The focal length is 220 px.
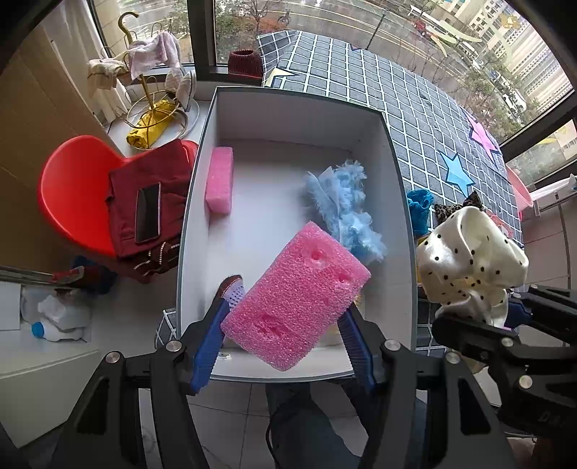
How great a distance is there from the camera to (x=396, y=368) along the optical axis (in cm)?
6.0

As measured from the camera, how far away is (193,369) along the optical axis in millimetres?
66

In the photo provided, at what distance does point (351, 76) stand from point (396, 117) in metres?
0.137

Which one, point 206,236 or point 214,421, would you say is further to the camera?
point 214,421

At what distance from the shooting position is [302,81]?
13.13 inches

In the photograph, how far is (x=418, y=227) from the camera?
27.1cm

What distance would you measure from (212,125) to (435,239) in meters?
0.225

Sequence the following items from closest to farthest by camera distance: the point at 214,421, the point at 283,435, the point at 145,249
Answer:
the point at 283,435 < the point at 145,249 < the point at 214,421

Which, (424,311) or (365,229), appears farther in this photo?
(424,311)

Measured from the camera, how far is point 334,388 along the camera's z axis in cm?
74.3

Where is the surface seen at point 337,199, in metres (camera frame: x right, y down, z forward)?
(0.061, -0.053, 0.239)

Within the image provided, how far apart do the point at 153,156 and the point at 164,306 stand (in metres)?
0.532

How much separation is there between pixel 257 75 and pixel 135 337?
3.965ft

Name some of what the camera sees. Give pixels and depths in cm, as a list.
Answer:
- white box [389, 180]: 21.6 cm
- smaller pink sponge [219, 185]: 21.7 cm

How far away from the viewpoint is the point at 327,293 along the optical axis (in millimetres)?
100

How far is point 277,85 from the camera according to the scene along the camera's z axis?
1.052 ft

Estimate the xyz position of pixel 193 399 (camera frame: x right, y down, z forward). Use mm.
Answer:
(-347, 590, 655)

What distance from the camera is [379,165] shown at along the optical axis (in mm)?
235
